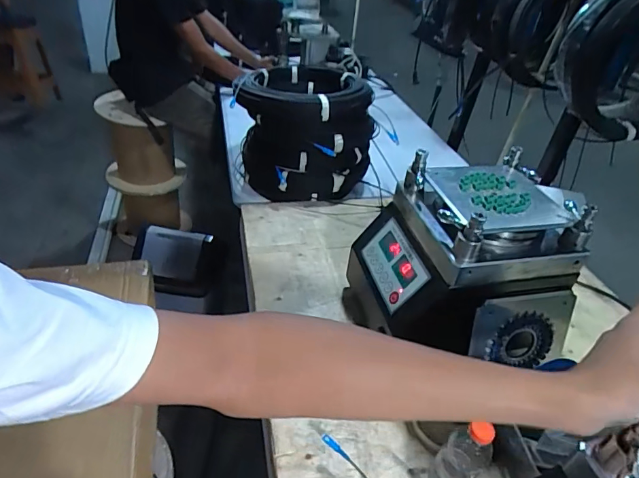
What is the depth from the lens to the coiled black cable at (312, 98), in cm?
109.5
